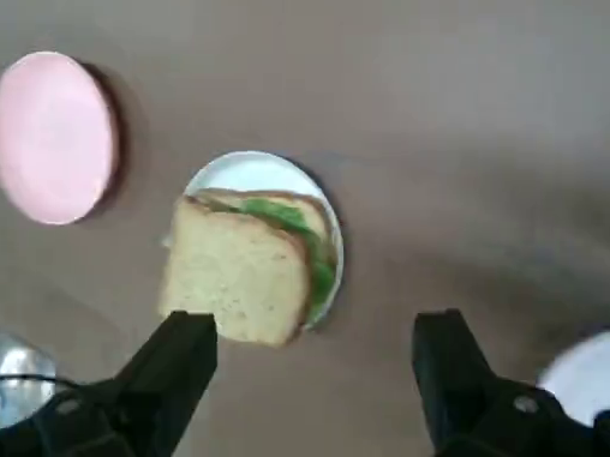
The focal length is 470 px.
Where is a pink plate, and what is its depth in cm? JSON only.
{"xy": [51, 120], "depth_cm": 55.5}
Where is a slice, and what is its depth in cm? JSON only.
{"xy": [238, 270], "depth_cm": 40.0}
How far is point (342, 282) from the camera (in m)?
0.437
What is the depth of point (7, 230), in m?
0.612
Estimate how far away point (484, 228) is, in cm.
38.5
